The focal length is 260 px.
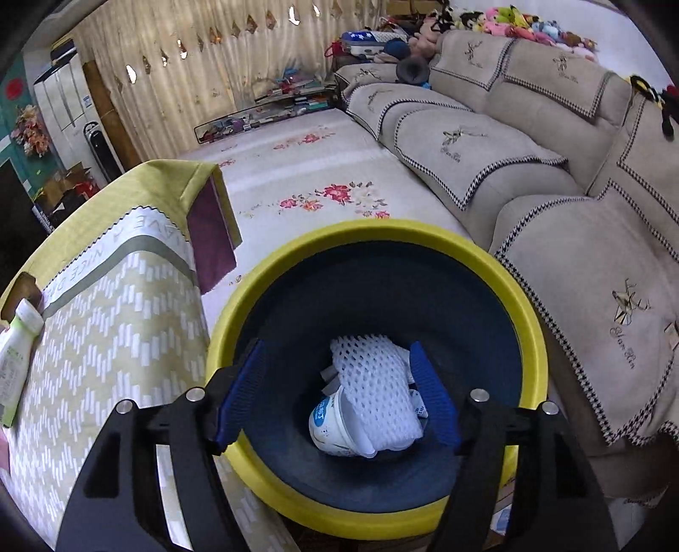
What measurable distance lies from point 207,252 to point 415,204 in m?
0.811

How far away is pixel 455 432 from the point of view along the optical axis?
6.1 cm

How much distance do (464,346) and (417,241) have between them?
0.357 feet

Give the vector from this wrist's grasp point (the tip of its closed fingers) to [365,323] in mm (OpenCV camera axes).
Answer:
(30, 13, 155)

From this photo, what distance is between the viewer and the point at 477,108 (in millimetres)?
1103

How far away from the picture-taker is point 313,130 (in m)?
1.623

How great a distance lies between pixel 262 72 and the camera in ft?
6.209

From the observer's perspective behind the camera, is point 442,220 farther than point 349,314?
Yes

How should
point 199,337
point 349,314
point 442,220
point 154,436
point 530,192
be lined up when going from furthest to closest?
point 442,220 > point 530,192 > point 349,314 > point 199,337 > point 154,436

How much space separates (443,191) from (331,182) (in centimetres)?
52.0

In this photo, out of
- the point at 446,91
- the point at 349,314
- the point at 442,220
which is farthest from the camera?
the point at 446,91

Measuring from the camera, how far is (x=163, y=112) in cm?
175.7

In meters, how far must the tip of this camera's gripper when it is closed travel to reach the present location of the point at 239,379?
0.057

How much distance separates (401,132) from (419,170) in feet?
0.715

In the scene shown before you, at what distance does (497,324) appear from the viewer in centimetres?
17.8

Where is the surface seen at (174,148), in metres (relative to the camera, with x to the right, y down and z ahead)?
(-1.683, -1.340, 2.064)

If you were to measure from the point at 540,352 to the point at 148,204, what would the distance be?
372mm

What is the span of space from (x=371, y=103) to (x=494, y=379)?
60.91 inches

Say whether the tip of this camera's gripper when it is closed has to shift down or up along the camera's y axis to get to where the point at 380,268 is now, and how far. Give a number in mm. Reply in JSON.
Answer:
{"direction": "up", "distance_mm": 45}

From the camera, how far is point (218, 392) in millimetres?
78

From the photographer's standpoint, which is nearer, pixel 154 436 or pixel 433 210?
pixel 154 436

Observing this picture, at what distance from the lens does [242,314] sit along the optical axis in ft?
0.616

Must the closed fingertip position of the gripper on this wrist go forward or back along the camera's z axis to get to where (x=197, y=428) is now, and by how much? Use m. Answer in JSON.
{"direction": "back", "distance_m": 0.069}

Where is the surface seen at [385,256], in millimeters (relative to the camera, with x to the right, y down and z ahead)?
(43, -19, 232)

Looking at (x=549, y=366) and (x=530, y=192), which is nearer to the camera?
(x=549, y=366)

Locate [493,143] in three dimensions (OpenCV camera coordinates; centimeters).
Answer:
(54.2, -46.9, 70.1)

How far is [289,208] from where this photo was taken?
106.2 cm
